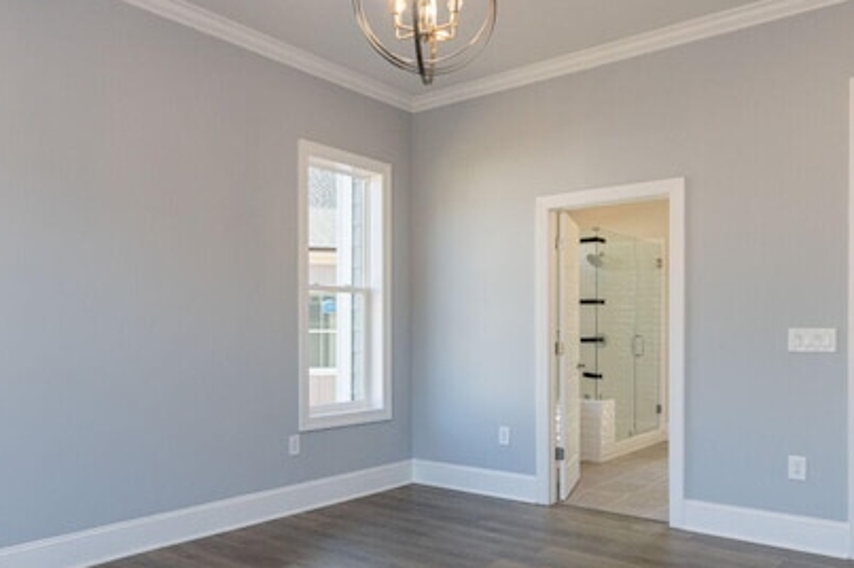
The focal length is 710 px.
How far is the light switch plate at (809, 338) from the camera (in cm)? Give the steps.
Edge pixels: (787, 340), (837, 340)
True size ~ 26.4 cm
Size in the image = 837 - 787 = 50 px
Depth = focal length * true size / size in the image = 710 * 26.4 / 50 = 374.9 cm
